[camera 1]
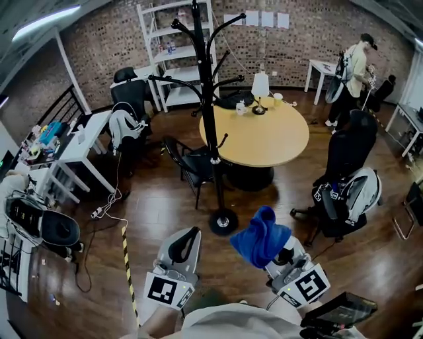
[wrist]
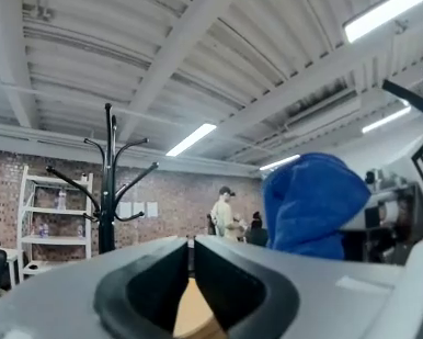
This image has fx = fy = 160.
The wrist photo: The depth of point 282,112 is 9.4 feet.
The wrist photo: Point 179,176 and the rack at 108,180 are 10.6 feet apart.
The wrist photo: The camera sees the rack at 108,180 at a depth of 1.5 feet.
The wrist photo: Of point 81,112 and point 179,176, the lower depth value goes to point 81,112.
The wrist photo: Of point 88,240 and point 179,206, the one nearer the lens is point 88,240.
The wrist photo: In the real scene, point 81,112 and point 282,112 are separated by 11.1 feet, point to point.
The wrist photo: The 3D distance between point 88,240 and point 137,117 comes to 5.8 feet.
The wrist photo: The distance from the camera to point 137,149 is 8.7 feet.
